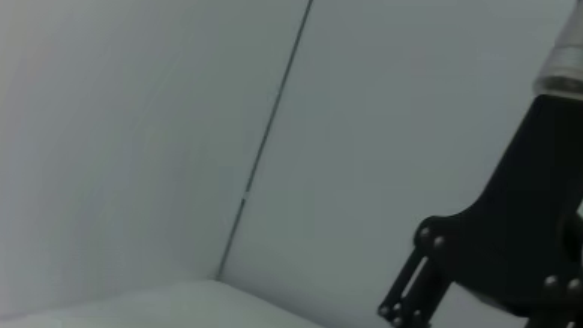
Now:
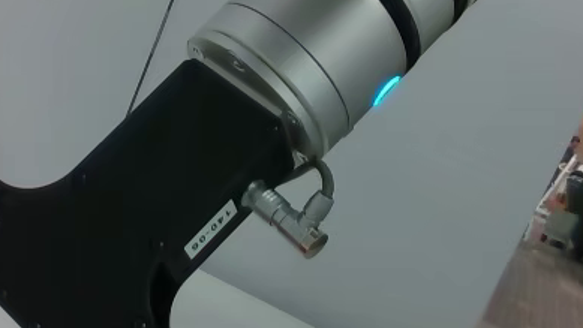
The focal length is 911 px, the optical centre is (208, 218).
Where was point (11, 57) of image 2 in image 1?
[138, 141]
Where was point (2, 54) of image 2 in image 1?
[131, 139]
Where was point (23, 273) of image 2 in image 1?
moved
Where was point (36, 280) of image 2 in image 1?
moved
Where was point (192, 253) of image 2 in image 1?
moved
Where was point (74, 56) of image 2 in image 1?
[194, 133]
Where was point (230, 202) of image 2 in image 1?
moved
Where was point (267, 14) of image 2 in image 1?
moved
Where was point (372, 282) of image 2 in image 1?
out of view
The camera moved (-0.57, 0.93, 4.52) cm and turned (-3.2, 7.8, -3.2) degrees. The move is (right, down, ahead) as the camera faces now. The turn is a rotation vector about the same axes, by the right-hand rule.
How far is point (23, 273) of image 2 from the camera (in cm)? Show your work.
Same point in image 1: it moved, so can't triangulate
Estimated depth ≈ 23.3 cm
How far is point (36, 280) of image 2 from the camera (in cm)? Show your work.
Same point in image 1: it moved, so can't triangulate
Estimated depth ≈ 23.2 cm
